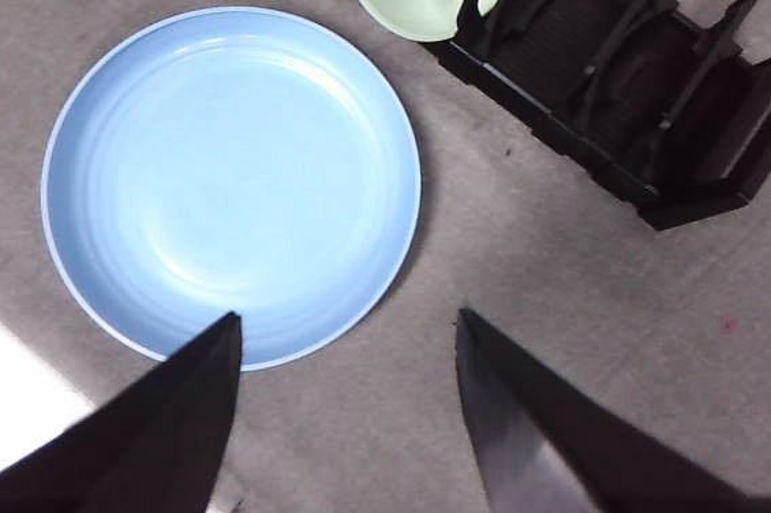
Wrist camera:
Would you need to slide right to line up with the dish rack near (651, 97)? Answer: yes
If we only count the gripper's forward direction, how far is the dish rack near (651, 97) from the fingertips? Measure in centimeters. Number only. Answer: 26.2
